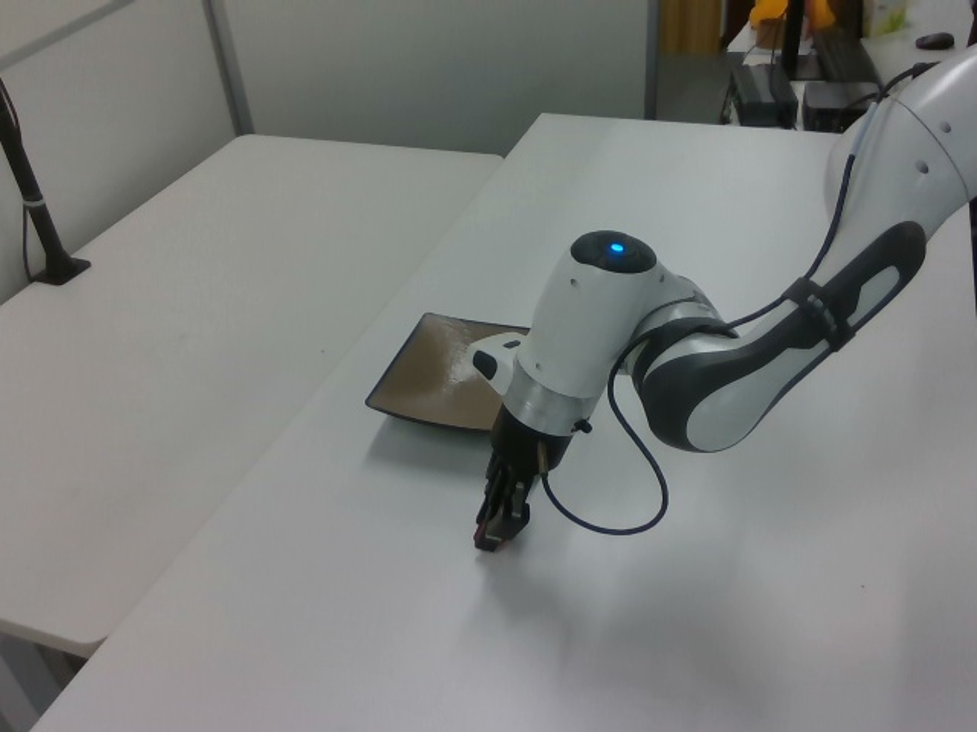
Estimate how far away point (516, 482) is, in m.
0.88
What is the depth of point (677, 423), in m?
0.75
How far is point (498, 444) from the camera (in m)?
0.87
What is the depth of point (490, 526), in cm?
89.7
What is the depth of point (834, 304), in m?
0.73
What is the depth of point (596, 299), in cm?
75.5
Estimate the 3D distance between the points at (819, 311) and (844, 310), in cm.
2.3
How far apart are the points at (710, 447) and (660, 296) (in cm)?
13.5
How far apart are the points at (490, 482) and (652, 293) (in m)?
0.28
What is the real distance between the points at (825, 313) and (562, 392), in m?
0.22
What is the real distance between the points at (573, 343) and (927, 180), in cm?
30.4
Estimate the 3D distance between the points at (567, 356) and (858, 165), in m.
0.28
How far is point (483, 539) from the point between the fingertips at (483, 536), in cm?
3.2
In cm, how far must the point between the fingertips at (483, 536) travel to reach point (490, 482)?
6.5
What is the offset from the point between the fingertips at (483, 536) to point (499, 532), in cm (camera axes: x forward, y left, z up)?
-6.5, -1.7, 1.5
